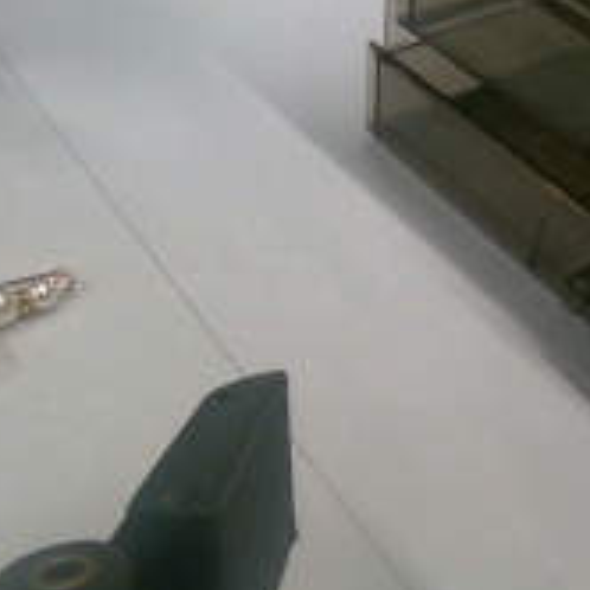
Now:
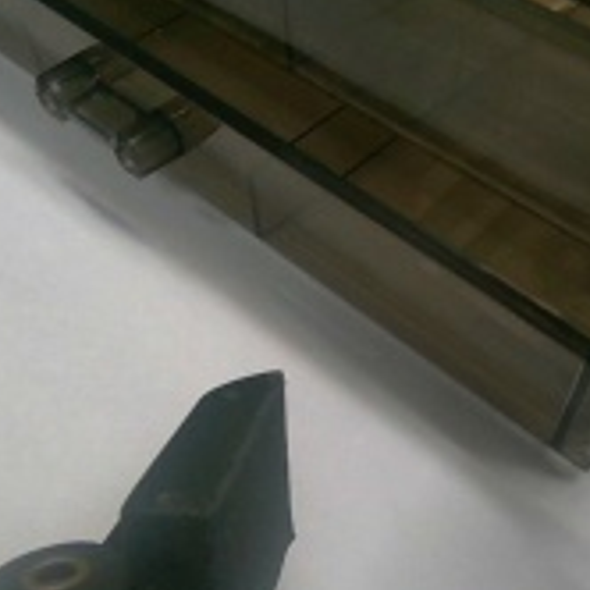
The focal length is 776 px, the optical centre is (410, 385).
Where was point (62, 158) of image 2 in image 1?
[533, 330]
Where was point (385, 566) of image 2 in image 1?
out of view
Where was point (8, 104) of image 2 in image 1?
[481, 273]
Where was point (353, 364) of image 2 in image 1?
out of view
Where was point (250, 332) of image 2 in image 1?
out of view
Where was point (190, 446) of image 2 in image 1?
on the gripper
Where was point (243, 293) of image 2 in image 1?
out of view
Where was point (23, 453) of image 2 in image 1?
out of view
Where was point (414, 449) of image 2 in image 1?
out of view
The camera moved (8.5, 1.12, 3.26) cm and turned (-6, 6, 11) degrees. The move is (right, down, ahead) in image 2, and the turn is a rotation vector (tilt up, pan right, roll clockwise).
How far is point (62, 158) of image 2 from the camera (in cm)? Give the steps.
Match in image 1: (533, 330)
Lens distortion: small
Without the rotation = (533, 330) rotated by (6, -6, -11) degrees = (432, 234)
Disparity in x = 432 - 62 = 370 px
Pixels from centre = 432 - 410 = 22 px
Depth = (focal length * move right - pixels from centre * move ahead) / disparity = (776 * 8.5 - 22 * 3.26) / 370 = (6596 - 71.72) / 370 = 6524.28 / 370 = 17.6 cm
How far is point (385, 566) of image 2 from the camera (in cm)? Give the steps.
Match in image 1: out of view, so can't triangulate
Depth ~ 12.6 cm
